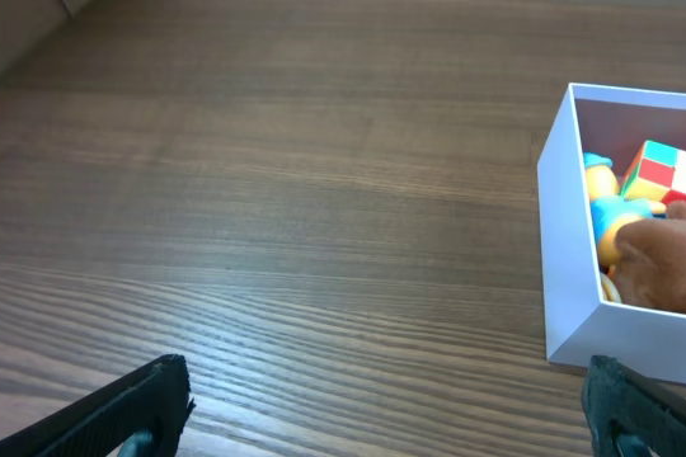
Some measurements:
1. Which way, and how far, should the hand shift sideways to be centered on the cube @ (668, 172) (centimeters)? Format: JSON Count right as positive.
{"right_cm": 21.6}
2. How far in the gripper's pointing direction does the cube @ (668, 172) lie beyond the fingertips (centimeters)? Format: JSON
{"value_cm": 23.2}
